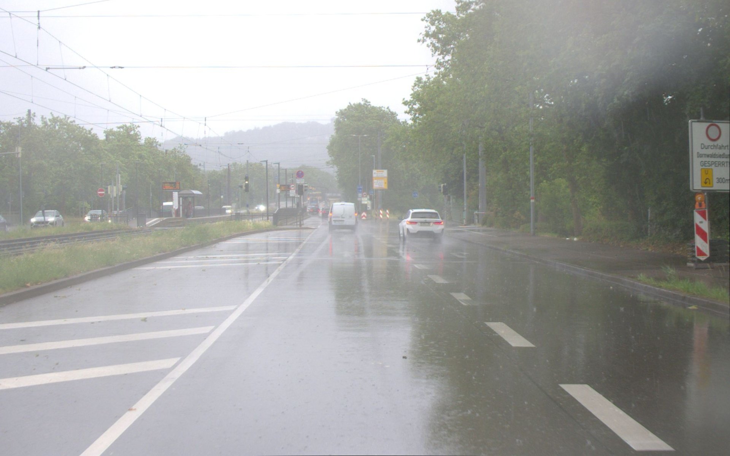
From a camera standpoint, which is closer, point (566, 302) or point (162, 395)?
point (162, 395)

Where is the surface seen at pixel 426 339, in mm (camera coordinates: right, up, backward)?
(908, -1658, -18680)

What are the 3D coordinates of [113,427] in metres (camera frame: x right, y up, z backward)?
(-1.74, -1.42, -9.10)

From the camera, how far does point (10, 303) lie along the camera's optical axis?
62.1 feet

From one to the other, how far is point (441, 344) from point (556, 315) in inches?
66.7

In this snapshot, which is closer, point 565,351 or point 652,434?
point 652,434

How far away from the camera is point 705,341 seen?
28.5 metres

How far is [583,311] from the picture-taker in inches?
724

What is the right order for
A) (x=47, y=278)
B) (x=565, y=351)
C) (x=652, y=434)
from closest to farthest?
(x=652, y=434), (x=565, y=351), (x=47, y=278)

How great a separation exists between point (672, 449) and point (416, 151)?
10.5 meters

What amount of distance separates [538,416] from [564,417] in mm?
398

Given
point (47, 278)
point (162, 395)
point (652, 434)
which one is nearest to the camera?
point (652, 434)

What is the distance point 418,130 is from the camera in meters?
18.6

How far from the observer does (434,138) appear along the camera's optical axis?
18.7 metres

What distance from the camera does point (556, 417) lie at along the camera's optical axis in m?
18.4

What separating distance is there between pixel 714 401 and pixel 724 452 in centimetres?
115

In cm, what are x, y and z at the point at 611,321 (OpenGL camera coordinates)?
(349, -137, -1831)

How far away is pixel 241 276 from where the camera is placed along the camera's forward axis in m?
18.8

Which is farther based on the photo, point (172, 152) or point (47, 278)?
point (47, 278)

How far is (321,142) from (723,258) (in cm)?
1333

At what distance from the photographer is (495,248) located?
1863 centimetres

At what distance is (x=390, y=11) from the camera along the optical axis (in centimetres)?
1853

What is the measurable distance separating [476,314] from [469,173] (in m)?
2.00
